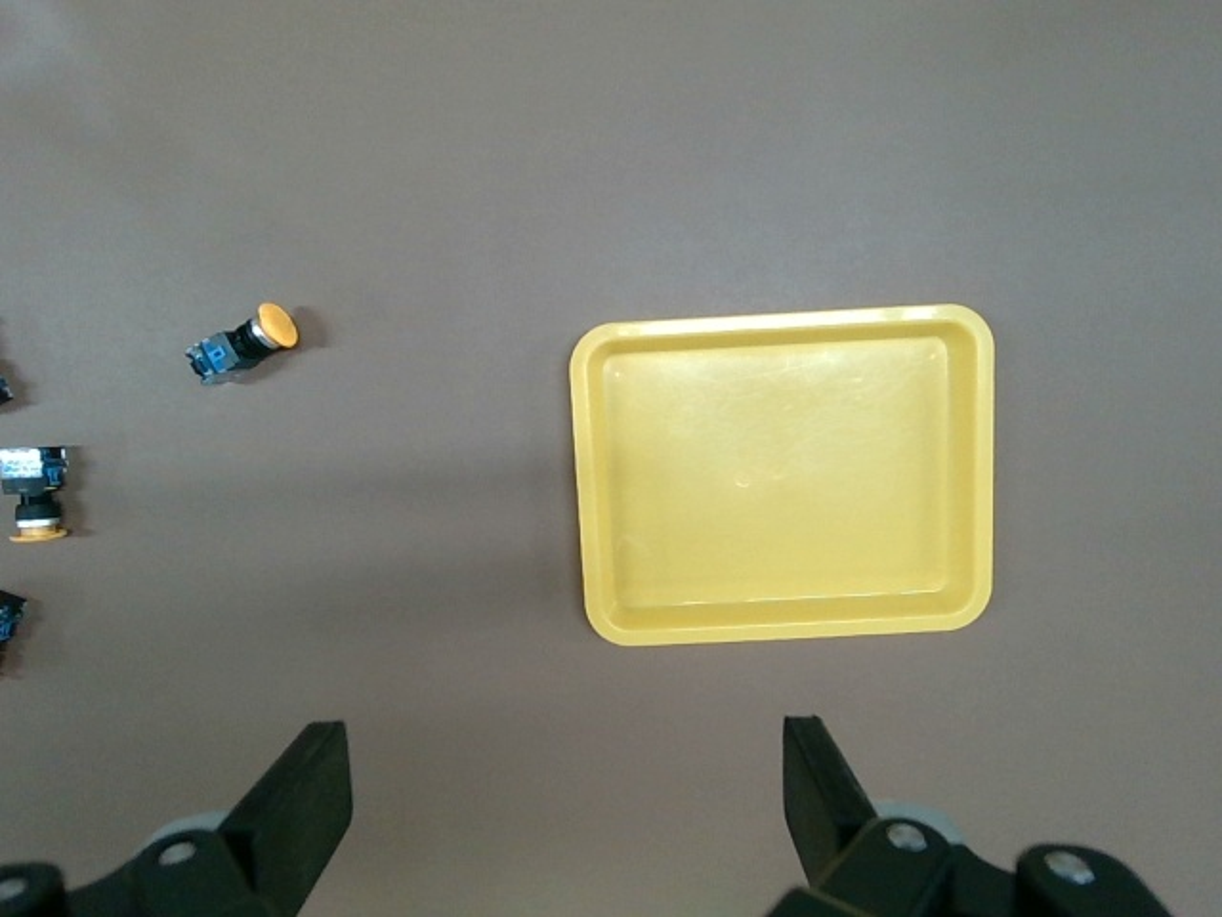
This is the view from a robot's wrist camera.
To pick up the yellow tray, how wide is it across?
33.6 cm
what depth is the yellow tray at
61.8 cm
